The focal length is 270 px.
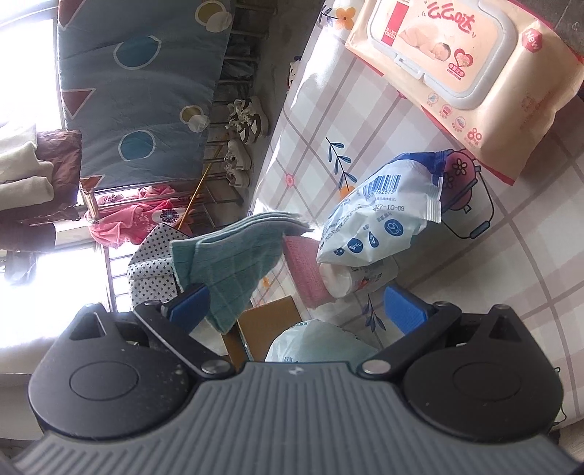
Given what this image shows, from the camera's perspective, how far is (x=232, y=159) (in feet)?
5.260

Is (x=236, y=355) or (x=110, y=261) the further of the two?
(x=110, y=261)

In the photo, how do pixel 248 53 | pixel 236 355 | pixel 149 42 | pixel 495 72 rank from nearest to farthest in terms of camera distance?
pixel 495 72
pixel 236 355
pixel 149 42
pixel 248 53

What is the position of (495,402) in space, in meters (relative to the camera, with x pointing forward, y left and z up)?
(0.036, -0.041, -0.037)

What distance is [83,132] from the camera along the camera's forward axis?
1.058m

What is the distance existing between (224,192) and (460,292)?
5.881 ft

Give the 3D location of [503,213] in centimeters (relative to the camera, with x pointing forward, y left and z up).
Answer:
(17.2, -16.4, 0.9)

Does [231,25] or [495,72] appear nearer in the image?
[495,72]

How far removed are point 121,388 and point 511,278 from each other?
250mm

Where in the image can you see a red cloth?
(303, 270)

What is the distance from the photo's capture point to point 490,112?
0.413ft

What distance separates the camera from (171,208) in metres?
1.907

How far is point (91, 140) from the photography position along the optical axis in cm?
112.3

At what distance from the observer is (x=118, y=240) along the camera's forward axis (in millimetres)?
1689

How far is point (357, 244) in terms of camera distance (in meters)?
0.224

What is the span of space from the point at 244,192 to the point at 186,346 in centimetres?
174.9

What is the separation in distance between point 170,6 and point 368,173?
1166mm

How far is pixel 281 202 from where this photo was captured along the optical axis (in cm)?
46.7
